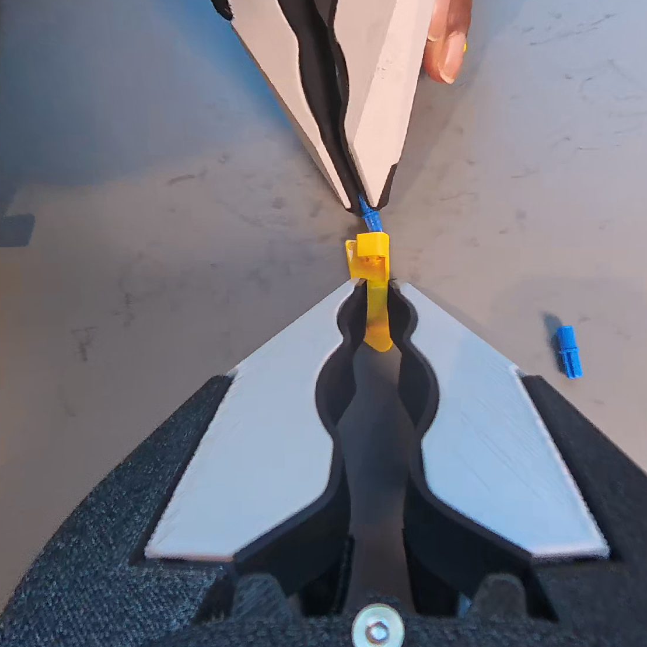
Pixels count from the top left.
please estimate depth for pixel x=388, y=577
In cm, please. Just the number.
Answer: 13.5
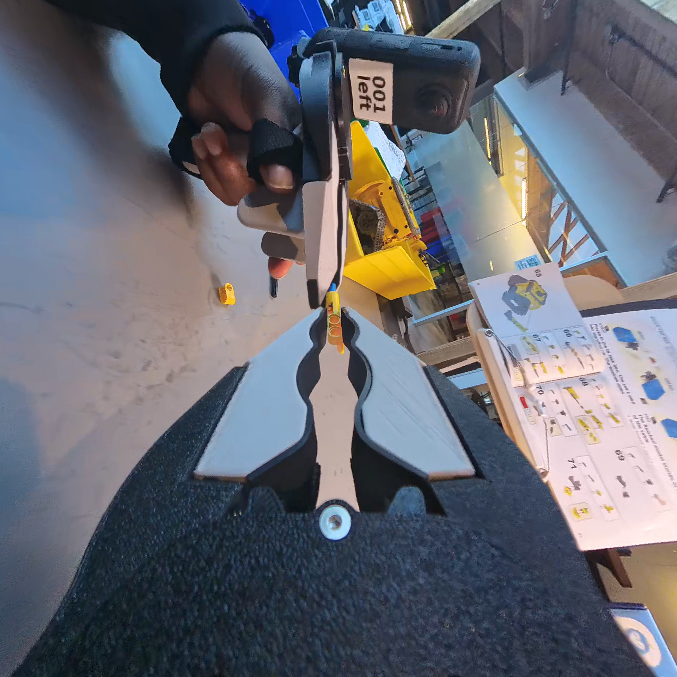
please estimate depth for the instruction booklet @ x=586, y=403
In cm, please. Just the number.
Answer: 38.3
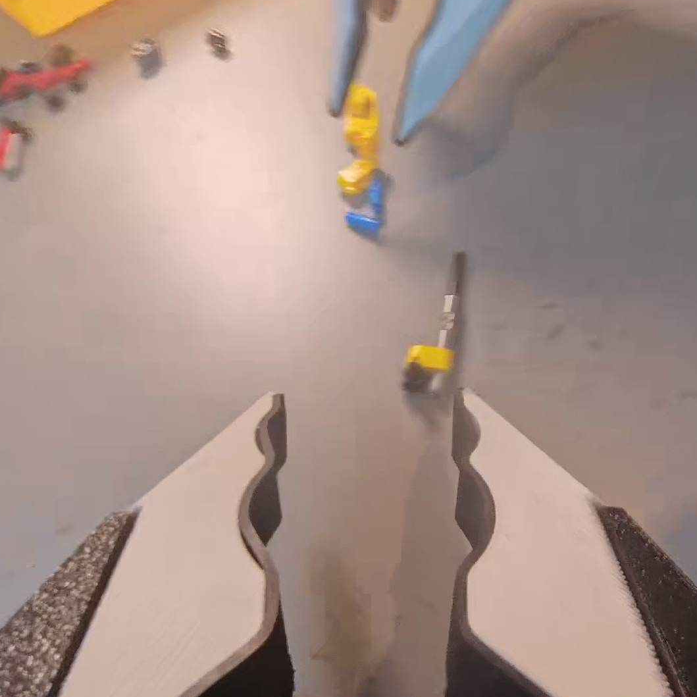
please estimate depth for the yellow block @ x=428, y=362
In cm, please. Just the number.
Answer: 18.1
